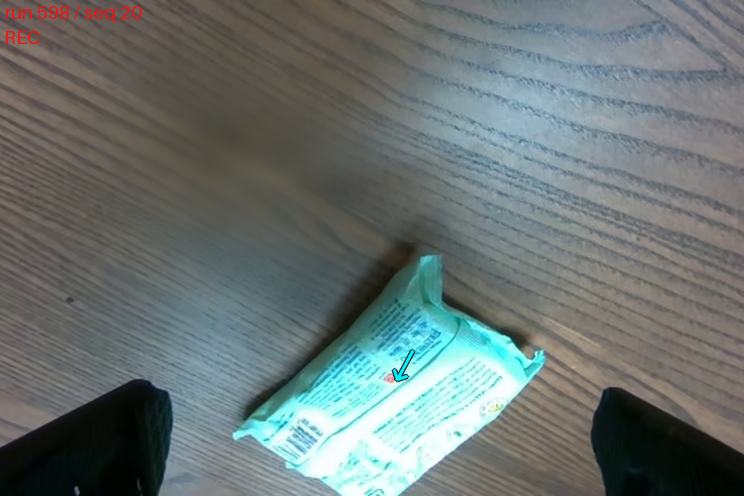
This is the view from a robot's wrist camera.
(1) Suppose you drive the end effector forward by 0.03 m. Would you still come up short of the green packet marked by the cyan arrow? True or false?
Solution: true
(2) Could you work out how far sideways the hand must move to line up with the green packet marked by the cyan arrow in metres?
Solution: 0.009 to the right
